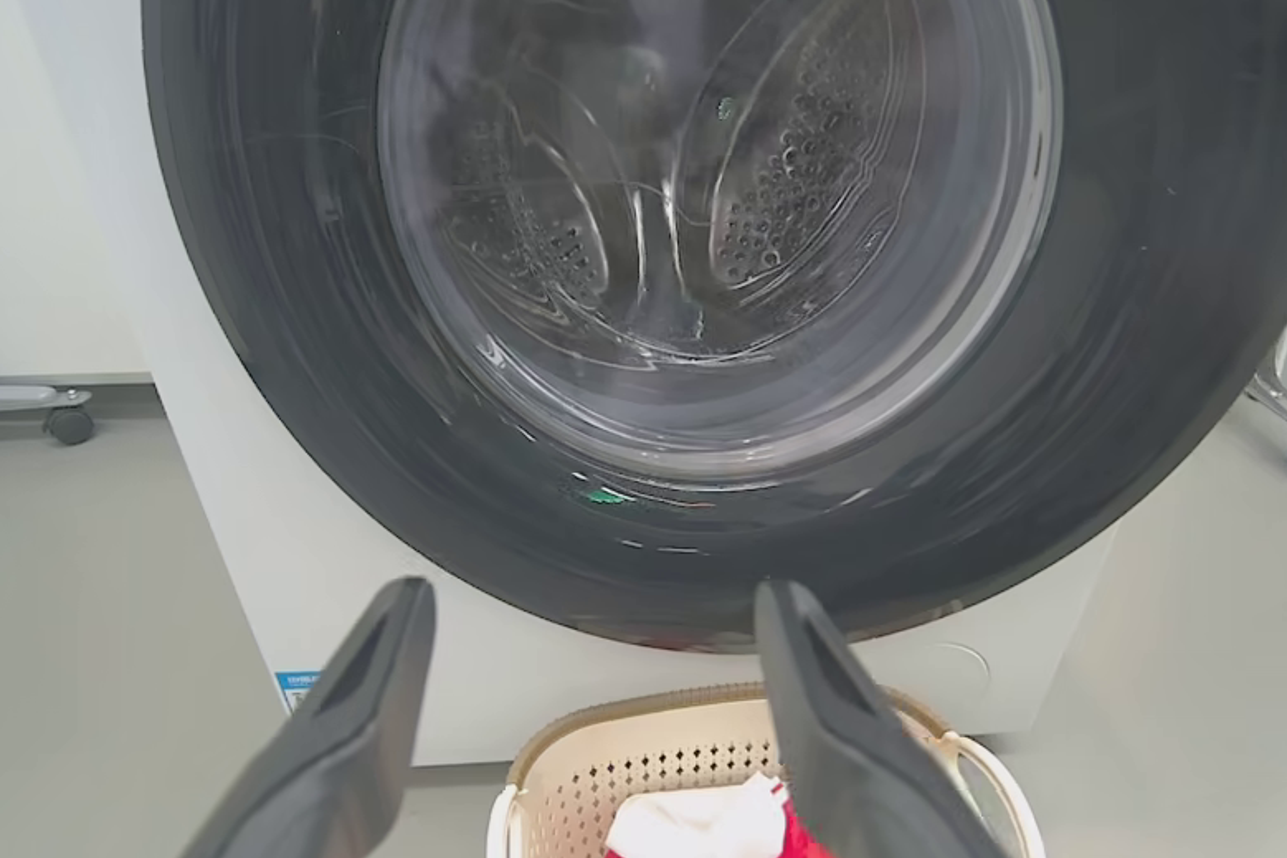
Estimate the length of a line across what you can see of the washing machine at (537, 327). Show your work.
True size ≈ 50.5 cm
Edge pixels: (136, 327), (1281, 327)
Size in the image = 1281 − 136 = 1145 px
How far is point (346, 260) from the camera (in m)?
0.376
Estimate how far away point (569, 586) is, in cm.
43.5
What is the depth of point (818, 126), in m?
0.389
